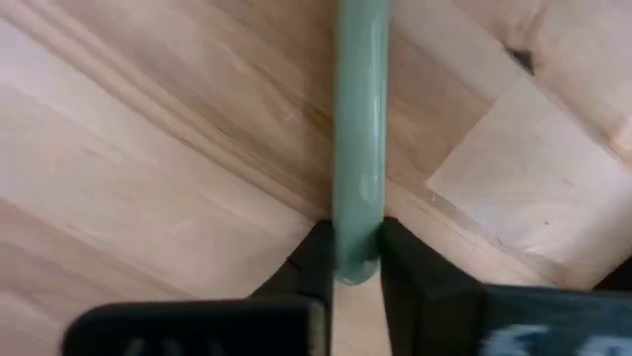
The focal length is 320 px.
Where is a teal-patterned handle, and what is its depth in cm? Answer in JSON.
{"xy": [362, 14], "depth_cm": 8.4}
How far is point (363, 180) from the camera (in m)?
0.094
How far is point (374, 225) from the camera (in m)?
0.098
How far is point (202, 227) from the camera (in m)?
0.109
